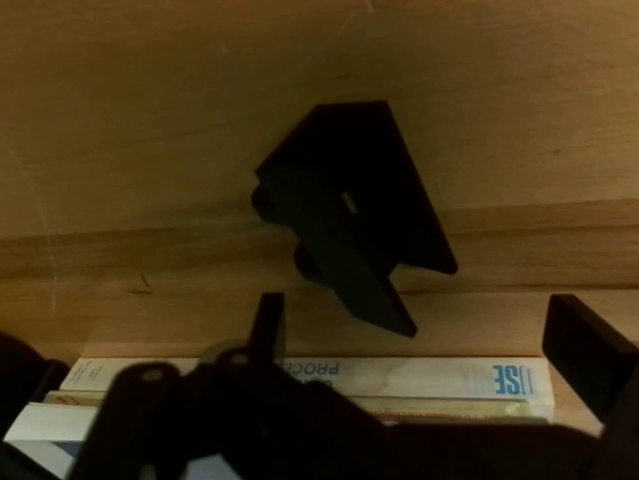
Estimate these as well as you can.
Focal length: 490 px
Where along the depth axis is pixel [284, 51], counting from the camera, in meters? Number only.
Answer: 0.152
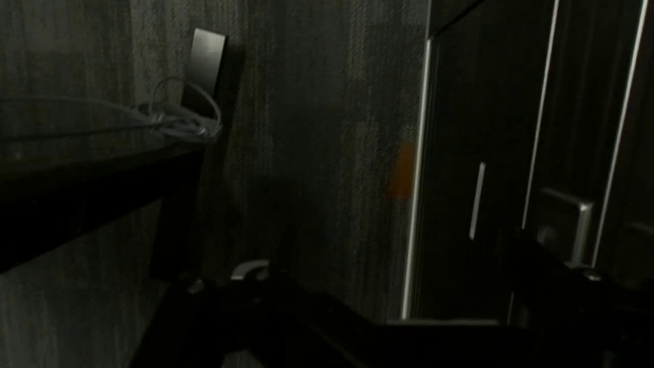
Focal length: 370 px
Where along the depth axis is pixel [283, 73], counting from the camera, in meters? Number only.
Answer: 0.836
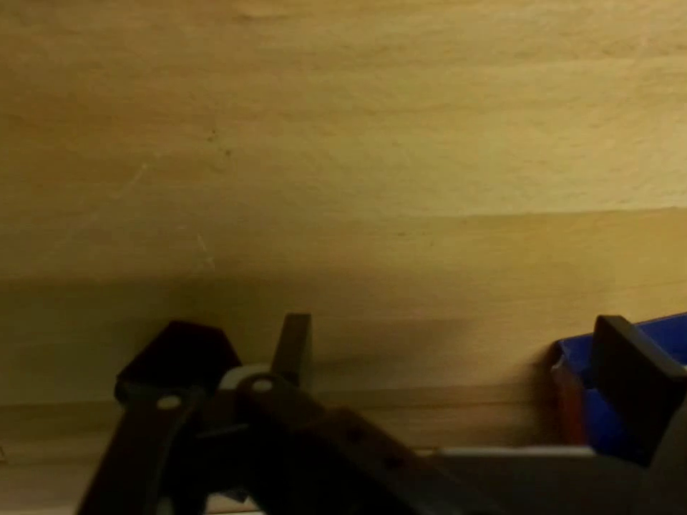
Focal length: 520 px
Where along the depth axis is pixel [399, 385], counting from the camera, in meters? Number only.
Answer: 0.255
